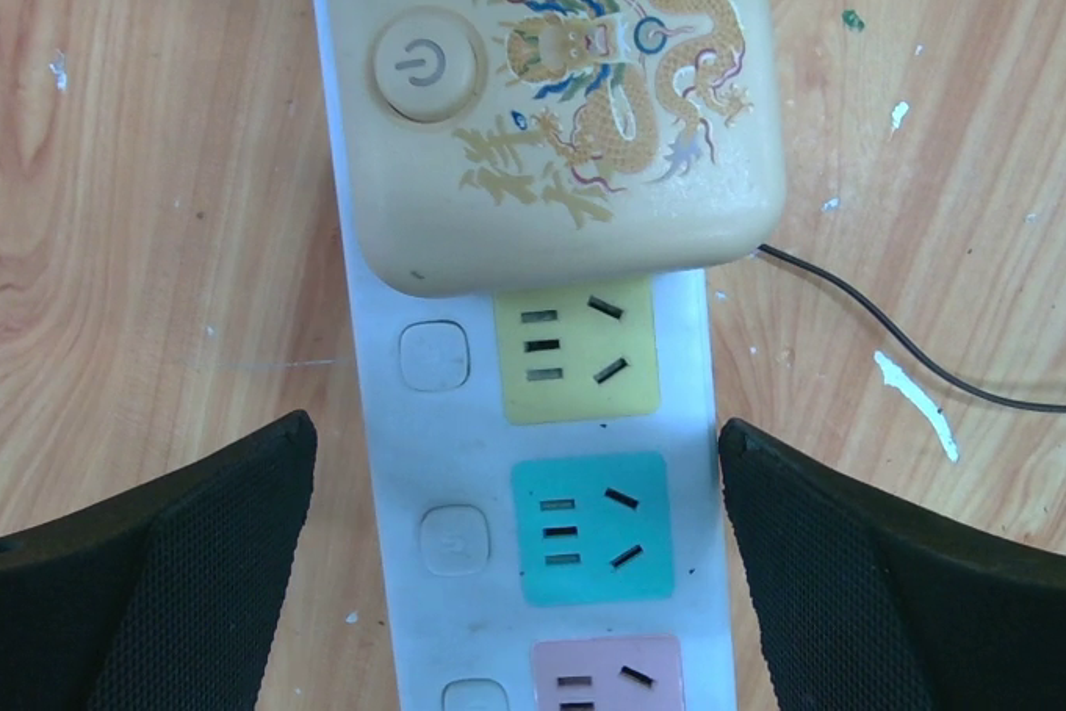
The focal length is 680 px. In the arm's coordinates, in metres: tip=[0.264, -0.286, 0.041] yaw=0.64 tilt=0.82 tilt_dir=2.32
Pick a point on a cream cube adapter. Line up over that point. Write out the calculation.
Cream cube adapter: pixel (558, 85)
Spot straight below the gripper: (514, 426)
Gap right in the image ≈ 0.013 m
Gap up in the image ≈ 0.054 m
Image right, in the arm's axes = (cos(yaw), sin(yaw)) = (cos(0.64), sin(0.64)) = (0.802, 0.597)
Image up, in the arm's axes = (-sin(yaw), cos(yaw)) = (-0.597, 0.802)
Move = gap right × image right + gap up × image up = 0.013 × (0.802, 0.597) + 0.054 × (-0.597, 0.802) = (-0.022, 0.051) m
Target = tip + move = (0.264, -0.286) + (-0.022, 0.051) = (0.242, -0.235) m
Length of the move = √((-0.022)² + 0.051²) = 0.056 m
Lined up before moving (within 0.02 m)? 0.056 ≥ 0.02, so no
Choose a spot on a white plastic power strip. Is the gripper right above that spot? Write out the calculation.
White plastic power strip: pixel (479, 641)
Spot straight below the gripper: (514, 426)
Gap right in the image ≈ -0.007 m
Gap up in the image ≈ -0.050 m
Image right, in the arm's axes = (cos(yaw), sin(yaw)) = (cos(0.64), sin(0.64)) = (0.802, 0.597)
Image up, in the arm's axes = (-sin(yaw), cos(yaw)) = (-0.597, 0.802)
Move = gap right × image right + gap up × image up = -0.007 × (0.802, 0.597) + (-0.050) × (-0.597, 0.802) = (0.024, -0.044) m
Target = tip + move = (0.264, -0.286) + (0.024, -0.044) = (0.288, -0.330) m
Length of the move = √(0.024² + (-0.044)²) = 0.050 m
Lined up (within 0.02 m)? 0.050 ≥ 0.02, so no
